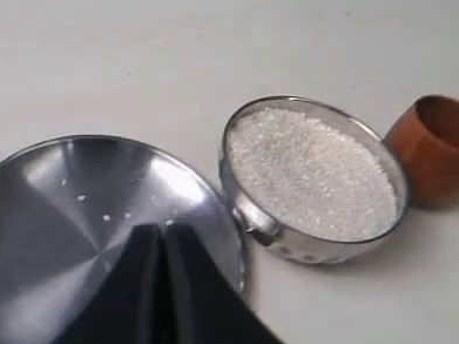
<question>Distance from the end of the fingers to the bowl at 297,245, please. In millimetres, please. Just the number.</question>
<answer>292</answer>
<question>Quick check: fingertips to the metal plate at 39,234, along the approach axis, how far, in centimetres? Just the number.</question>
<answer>25.5</answer>
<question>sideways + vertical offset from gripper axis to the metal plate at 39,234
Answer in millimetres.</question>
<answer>left: 85; down: 152</answer>
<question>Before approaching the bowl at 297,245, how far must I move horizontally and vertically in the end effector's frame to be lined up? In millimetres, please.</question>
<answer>right: 93; down: 148</answer>
